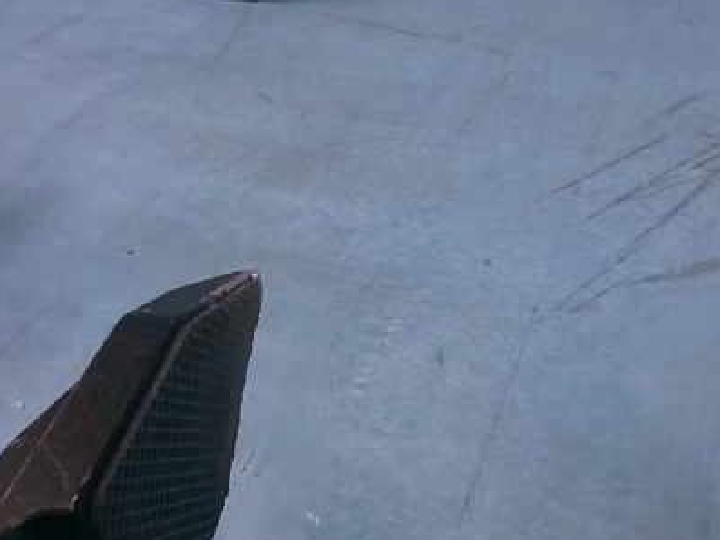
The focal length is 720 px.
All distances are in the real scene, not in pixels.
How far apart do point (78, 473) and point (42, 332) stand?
0.115 meters

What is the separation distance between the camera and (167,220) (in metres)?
0.193

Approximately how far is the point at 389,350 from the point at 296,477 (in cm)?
3.2

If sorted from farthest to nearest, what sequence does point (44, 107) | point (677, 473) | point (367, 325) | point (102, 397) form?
point (44, 107), point (367, 325), point (677, 473), point (102, 397)

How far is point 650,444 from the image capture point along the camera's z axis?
0.126m

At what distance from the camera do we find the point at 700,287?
0.150 m

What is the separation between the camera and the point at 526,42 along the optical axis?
23.5cm

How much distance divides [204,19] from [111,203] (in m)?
0.114

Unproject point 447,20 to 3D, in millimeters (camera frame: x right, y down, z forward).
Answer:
(32, -91, 254)

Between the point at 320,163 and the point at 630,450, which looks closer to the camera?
the point at 630,450

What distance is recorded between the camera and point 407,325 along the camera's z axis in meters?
0.155

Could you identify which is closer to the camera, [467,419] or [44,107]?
[467,419]

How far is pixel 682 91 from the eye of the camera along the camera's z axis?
20.2cm

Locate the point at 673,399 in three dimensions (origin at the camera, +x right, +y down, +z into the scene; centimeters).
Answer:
(5.9, 2.4, 13.2)

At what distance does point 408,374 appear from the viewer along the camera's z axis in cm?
14.6

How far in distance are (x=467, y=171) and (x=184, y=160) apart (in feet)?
0.272

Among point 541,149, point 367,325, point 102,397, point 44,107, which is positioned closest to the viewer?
point 102,397

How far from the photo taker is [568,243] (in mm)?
165

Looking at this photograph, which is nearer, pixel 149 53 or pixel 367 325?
pixel 367 325

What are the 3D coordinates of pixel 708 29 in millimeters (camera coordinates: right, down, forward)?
(116, -80, 225)

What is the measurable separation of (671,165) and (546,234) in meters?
0.042

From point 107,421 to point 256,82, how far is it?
18.7 cm

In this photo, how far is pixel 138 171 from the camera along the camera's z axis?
21.2cm
